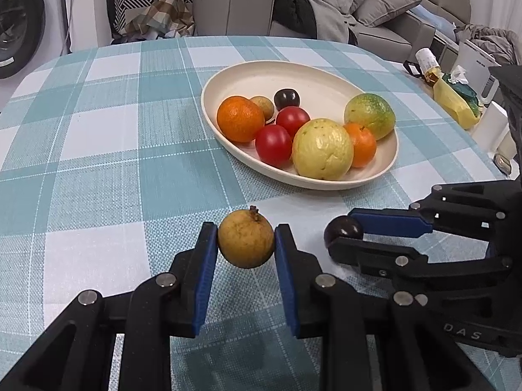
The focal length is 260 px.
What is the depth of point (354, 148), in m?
0.202
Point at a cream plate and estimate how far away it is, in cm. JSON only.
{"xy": [324, 93], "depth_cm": 30.0}
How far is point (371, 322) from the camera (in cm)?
6.2
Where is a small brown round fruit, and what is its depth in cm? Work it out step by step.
Pixel: (244, 233)
Edge pixels: (230, 213), (261, 265)
Size in the image = √((261 − 230)² + (265 − 213)²) = 61 px
Physical size ≈ 2.8 cm
Depth = focal length × physical size ÷ size in the image = 260 × 2.8 ÷ 61 = 11.9 cm
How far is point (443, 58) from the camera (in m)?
0.960
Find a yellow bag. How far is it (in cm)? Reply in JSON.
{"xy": [446, 97], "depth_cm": 52.1}
